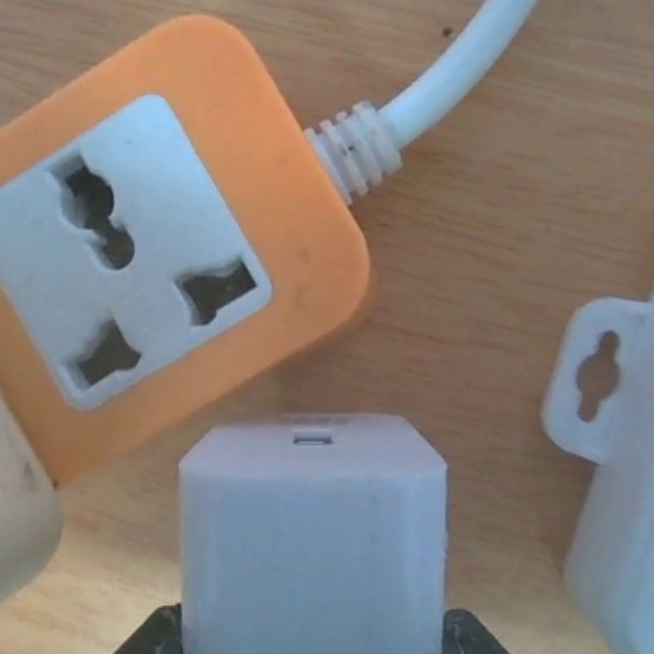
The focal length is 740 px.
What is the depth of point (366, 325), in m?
0.13
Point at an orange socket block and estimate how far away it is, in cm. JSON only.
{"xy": [192, 60], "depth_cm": 10.0}
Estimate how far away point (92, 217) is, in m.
0.11
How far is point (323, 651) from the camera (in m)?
0.08
